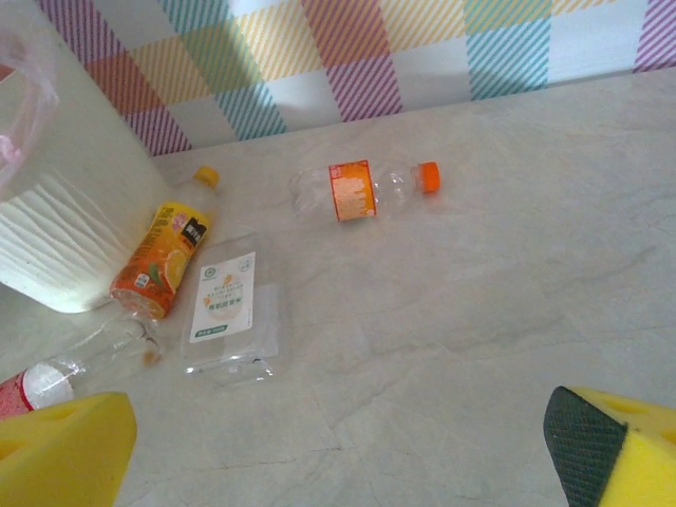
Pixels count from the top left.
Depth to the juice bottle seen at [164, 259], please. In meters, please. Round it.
approx. 0.45 meters
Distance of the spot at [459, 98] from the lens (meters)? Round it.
approx. 0.53 meters
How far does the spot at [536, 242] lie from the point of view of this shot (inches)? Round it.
approx. 15 inches
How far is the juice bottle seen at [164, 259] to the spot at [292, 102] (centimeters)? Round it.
approx. 29 centimeters
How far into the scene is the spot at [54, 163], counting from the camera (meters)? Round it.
approx. 0.39 meters
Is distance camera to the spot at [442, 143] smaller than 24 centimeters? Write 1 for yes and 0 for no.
0
